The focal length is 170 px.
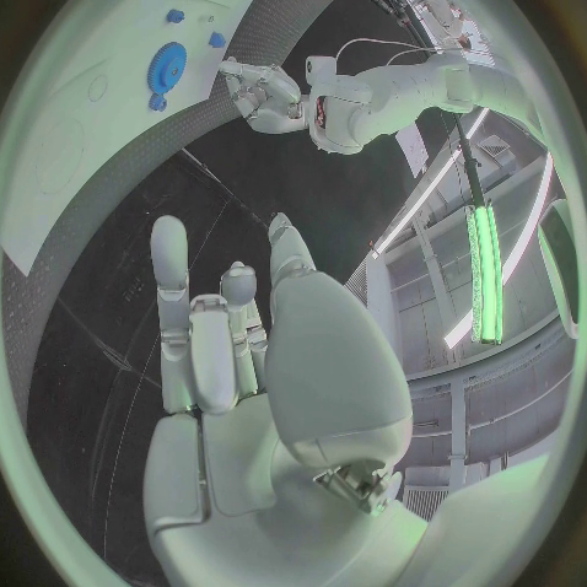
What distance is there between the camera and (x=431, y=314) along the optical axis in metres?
2.098

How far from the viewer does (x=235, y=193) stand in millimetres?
878

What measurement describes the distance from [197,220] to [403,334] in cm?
293.4

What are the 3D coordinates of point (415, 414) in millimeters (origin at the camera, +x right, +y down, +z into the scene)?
(1740, 1368, 1738)

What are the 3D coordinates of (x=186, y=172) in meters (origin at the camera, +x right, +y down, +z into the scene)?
(-0.581, -0.529, 0.693)

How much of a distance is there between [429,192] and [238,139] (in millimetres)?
2355

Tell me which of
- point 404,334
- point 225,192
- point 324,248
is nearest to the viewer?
point 225,192

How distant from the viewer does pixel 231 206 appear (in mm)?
848

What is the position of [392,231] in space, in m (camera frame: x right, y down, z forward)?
(1.495, -0.747, 2.183)

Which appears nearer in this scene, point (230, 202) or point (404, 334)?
point (230, 202)

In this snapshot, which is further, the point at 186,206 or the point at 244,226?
the point at 244,226

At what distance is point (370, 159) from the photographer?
84.3 cm

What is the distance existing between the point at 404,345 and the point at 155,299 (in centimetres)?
301.0

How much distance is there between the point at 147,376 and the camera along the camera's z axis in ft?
1.546

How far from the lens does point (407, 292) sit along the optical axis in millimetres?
2452

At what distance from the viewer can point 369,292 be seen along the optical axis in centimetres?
201.0

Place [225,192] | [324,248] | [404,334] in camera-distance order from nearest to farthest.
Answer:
[225,192] → [324,248] → [404,334]

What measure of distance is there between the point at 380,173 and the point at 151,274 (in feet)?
4.402

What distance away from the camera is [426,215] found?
2325 millimetres

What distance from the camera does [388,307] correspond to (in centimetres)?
232.6

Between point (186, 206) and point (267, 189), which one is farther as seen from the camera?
point (267, 189)

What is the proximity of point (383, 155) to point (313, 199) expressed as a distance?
53.0cm

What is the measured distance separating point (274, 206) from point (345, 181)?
0.463 meters
